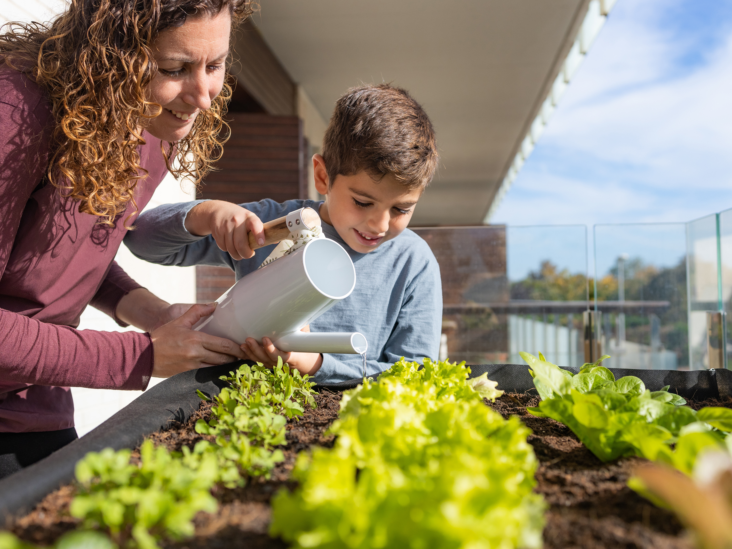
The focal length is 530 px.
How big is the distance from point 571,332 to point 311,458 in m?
2.91

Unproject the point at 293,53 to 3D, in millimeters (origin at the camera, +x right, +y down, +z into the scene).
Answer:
(-666, -2018, 4872)

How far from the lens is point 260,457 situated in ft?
1.79

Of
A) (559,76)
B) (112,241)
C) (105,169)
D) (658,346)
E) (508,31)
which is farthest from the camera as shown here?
(559,76)

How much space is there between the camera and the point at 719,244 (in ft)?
8.70

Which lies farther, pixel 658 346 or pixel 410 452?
pixel 658 346

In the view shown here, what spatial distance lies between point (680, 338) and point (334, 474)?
3.31m

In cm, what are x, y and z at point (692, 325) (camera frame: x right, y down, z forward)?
(185, 29, 305)

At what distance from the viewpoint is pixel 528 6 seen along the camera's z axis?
411 centimetres

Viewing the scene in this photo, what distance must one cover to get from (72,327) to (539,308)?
2751 mm

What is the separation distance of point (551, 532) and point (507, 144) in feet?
28.0

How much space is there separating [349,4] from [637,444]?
13.3 feet

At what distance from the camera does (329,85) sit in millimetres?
5748

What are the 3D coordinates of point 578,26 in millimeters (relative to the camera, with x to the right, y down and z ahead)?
(1741, -2036, 4400)

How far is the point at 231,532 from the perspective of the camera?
0.41m

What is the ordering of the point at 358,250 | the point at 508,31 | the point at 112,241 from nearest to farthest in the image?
the point at 112,241 → the point at 358,250 → the point at 508,31

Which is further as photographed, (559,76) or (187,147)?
(559,76)

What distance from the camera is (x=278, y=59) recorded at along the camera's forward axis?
16.4ft

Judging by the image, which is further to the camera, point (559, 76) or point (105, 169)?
point (559, 76)

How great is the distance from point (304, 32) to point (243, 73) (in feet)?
2.62

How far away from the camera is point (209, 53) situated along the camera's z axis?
896 millimetres

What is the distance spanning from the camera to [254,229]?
0.97 metres

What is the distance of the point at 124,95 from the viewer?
2.83 feet
